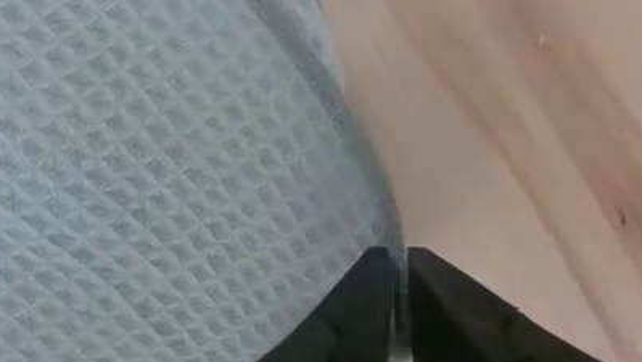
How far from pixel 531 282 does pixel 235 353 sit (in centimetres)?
9.3

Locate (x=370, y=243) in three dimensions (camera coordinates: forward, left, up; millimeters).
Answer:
(151, -15, -18)

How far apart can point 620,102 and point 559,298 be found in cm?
6.3

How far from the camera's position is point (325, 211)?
0.148m

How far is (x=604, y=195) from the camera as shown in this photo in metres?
0.156

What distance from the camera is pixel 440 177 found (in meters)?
0.154

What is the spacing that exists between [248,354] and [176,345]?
2.1 centimetres

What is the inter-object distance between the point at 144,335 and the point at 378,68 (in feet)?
0.330

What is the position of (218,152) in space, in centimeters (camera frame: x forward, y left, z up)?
(14.2, 2.8, 0.8)

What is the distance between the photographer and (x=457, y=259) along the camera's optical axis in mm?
158

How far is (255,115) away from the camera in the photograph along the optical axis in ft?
0.464

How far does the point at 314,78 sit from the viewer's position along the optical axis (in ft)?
0.466

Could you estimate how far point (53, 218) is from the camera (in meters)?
0.140

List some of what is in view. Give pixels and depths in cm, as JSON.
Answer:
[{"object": "cloth", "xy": [71, 126], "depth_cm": 13.6}]

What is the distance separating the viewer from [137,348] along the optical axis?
5.94 inches
